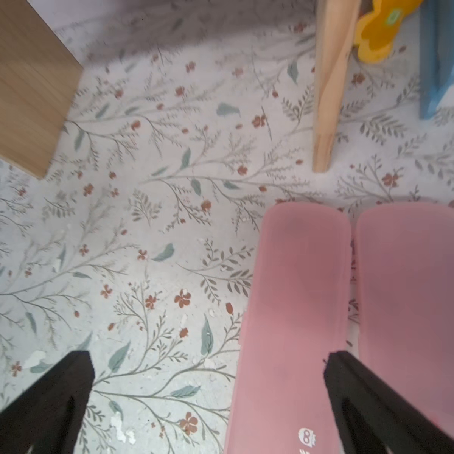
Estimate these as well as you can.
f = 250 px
State the gripper-frame displacement from the fingertips to the small yellow flower toy.
A) 0.160 meters left, 0.136 meters up, 0.237 meters forward B) 0.160 meters left, 0.136 meters down, 0.237 meters forward C) 0.160 meters right, 0.136 meters up, 0.237 meters forward D) 0.160 meters right, 0.136 meters down, 0.237 meters forward
=> C
